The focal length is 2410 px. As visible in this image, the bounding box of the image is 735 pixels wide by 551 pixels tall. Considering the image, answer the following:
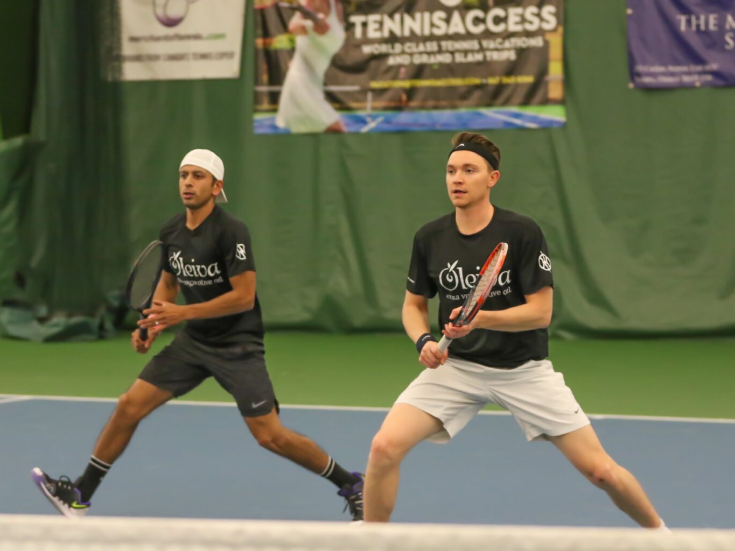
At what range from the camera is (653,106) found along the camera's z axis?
66.1 feet

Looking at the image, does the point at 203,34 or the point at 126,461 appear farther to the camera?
the point at 203,34

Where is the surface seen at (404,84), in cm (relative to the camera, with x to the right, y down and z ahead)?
(32, -166, 2102)

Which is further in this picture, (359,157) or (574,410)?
(359,157)

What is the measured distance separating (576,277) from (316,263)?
8.22 ft

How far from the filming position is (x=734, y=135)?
19.9 metres

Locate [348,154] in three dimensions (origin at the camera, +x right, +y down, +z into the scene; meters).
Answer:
(-0.17, -1.08, 21.45)

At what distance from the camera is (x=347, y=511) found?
407 inches

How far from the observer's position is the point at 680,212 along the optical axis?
20.2m

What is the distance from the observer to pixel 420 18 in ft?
68.3

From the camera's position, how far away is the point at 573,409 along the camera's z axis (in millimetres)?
8197

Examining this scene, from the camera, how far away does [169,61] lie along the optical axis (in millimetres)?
22120

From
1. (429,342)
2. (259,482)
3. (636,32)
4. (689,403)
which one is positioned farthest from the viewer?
(636,32)

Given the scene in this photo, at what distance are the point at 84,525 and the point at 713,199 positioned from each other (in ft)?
54.7

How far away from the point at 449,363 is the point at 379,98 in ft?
41.8

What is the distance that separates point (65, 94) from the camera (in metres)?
21.0

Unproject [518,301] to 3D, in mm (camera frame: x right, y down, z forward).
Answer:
(529, 90, 8462)

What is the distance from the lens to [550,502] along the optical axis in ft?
33.9

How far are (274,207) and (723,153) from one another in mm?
4253

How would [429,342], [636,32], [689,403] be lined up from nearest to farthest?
[429,342], [689,403], [636,32]

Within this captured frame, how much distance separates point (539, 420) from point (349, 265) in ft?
44.0

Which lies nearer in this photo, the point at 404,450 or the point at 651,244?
the point at 404,450

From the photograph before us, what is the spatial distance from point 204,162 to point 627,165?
10.9 m
